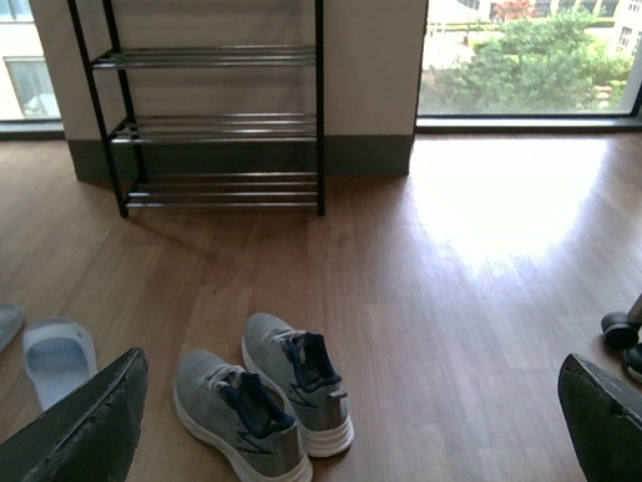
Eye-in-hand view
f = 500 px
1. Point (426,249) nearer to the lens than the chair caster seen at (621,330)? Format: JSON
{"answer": false}
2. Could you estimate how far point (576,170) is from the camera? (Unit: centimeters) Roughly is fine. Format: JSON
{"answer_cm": 147}
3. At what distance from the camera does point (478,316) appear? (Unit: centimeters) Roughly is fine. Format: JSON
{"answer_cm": 90}
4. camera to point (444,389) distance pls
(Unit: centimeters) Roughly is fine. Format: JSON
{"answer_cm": 75}
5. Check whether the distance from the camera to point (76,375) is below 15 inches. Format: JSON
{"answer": false}
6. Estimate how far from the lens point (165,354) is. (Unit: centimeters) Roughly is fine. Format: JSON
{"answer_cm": 80}
